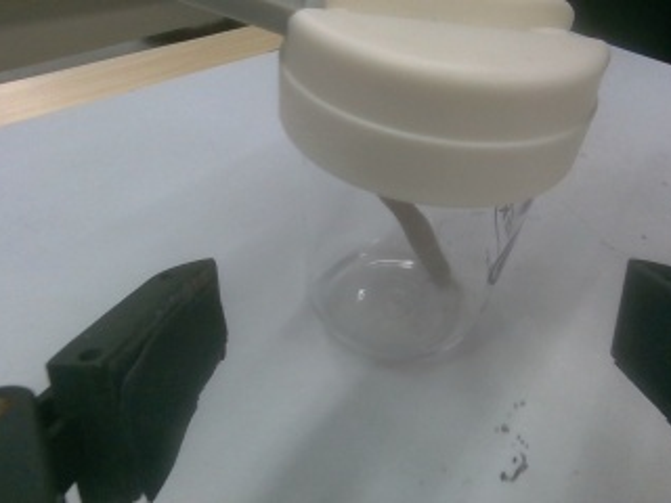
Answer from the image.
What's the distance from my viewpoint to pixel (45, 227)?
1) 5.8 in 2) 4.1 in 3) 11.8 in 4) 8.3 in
4) 8.3 in
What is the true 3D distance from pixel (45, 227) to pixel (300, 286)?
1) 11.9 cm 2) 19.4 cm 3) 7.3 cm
1) 11.9 cm
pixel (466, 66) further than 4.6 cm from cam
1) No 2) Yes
2) Yes
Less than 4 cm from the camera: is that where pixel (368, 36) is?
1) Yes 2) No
2) No
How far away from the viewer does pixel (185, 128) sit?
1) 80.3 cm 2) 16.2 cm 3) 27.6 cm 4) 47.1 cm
3) 27.6 cm
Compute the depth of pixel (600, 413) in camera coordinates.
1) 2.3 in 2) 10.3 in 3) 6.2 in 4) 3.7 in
3) 6.2 in
